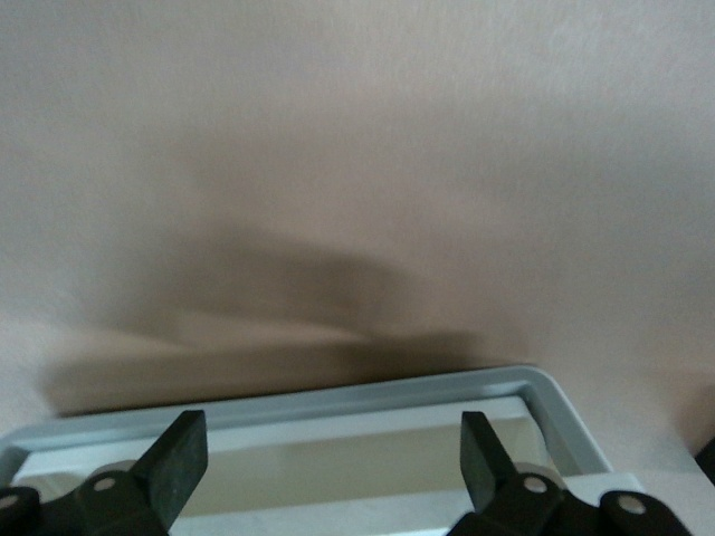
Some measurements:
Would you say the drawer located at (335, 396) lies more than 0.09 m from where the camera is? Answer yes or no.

Yes

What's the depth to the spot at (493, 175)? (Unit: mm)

168 mm

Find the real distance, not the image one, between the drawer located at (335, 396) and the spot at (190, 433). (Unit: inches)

3.6 in

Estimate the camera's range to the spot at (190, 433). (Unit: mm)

137 mm

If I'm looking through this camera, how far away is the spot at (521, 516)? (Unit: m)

0.094 m

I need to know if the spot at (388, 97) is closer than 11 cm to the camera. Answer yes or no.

No

